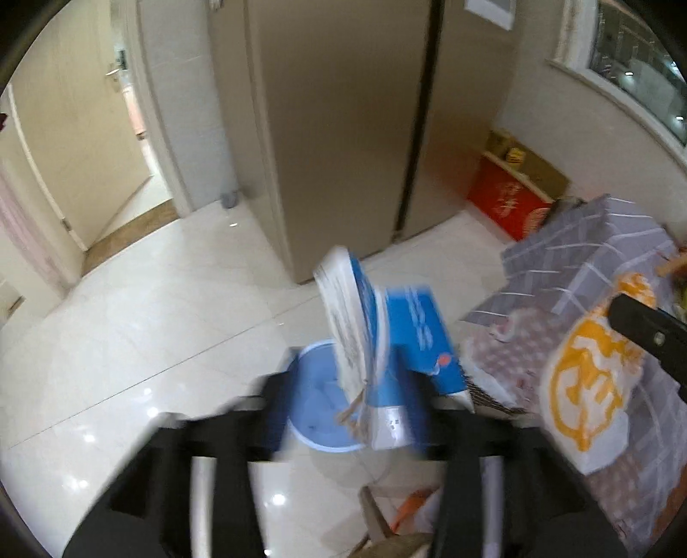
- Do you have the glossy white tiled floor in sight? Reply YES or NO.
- YES
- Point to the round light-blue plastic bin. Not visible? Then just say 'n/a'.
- <317, 404>
